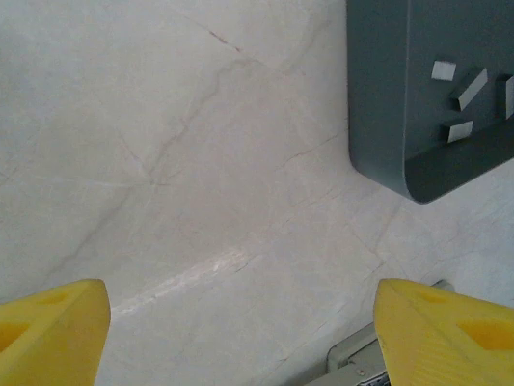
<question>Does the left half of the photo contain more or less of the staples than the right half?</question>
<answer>less</answer>
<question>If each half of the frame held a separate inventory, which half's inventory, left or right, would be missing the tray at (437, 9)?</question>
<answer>left</answer>
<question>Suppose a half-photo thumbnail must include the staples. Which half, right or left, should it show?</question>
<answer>right</answer>
